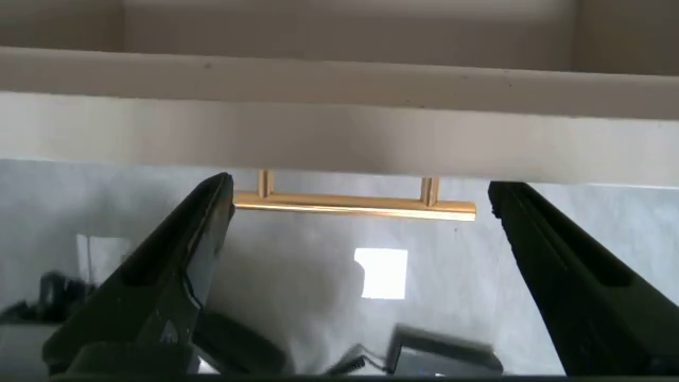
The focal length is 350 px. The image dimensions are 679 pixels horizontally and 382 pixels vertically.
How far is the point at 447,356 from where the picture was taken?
27.20 inches

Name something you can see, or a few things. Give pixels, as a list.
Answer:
- handle [350,205]
